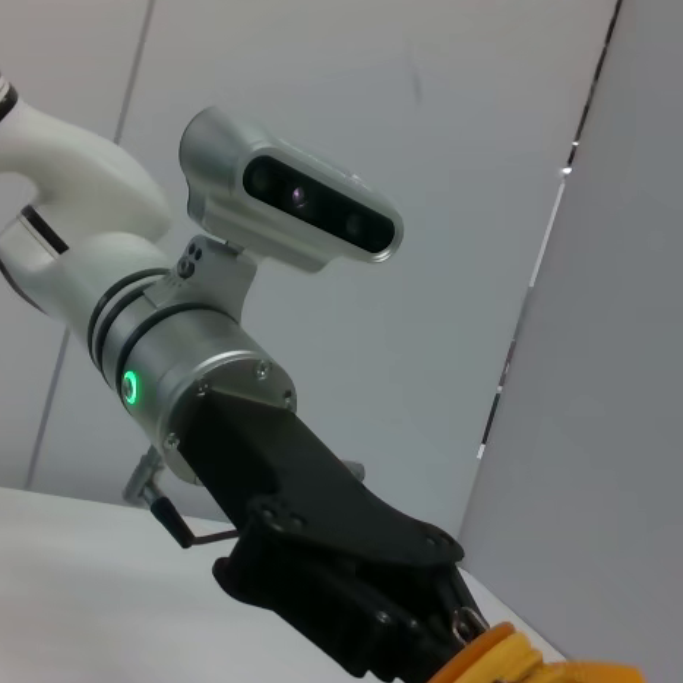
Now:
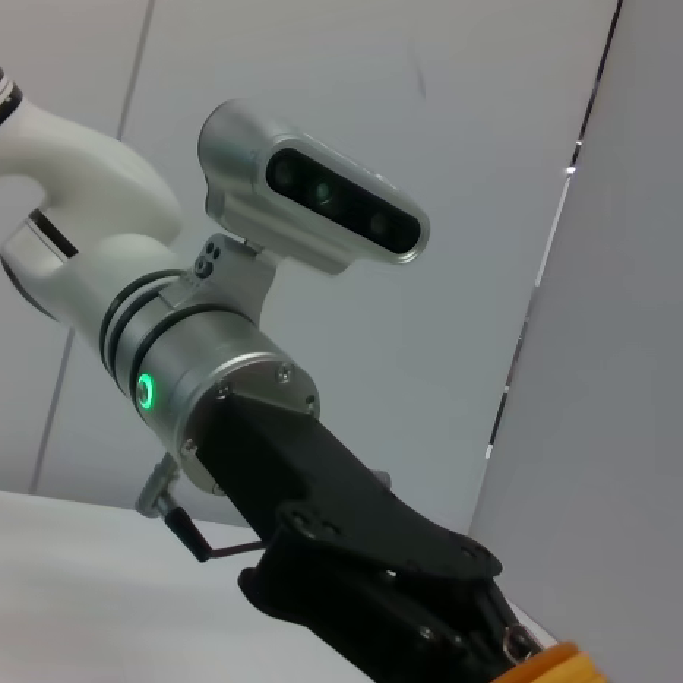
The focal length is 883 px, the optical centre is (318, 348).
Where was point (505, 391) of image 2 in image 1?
[498, 391]
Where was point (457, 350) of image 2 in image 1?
[450, 349]
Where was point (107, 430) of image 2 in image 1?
[101, 425]
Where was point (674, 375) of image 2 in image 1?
[665, 376]
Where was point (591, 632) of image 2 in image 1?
[579, 630]
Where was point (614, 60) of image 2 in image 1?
[611, 62]
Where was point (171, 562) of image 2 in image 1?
[163, 556]
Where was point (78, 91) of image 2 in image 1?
[75, 87]
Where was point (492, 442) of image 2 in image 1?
[484, 441]
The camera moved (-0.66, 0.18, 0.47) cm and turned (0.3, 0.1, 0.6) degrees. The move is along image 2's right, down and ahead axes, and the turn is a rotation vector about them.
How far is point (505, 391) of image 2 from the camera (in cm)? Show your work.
In image 1: (498, 391)
Lens distortion: small
With the camera's turn undone = (498, 391) rotated by (-0.3, -0.1, -0.6) degrees = (497, 394)
Shift in x = 497 - 505 = -8 px, too small to triangulate
Depth ~ 93.0 cm
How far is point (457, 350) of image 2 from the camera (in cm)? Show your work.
In image 1: (450, 349)
Lens distortion: small
With the camera's turn undone = (450, 349) rotated by (-0.3, -0.1, -0.6) degrees = (448, 352)
Shift in x = 448 - 457 = -9 px, too small to triangulate
Depth ~ 90.1 cm
